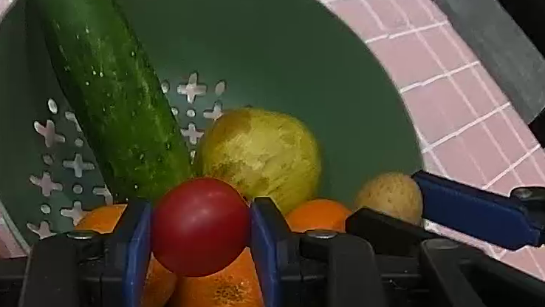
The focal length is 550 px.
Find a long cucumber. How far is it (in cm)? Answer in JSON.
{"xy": [104, 68], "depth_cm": 20.7}
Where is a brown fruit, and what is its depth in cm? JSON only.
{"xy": [390, 196], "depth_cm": 18.0}
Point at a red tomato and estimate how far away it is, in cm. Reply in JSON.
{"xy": [200, 226], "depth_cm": 13.7}
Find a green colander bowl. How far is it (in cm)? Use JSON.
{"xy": [338, 60], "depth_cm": 28.0}
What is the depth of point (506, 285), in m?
0.078
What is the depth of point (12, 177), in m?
0.209
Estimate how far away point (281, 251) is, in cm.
10.8
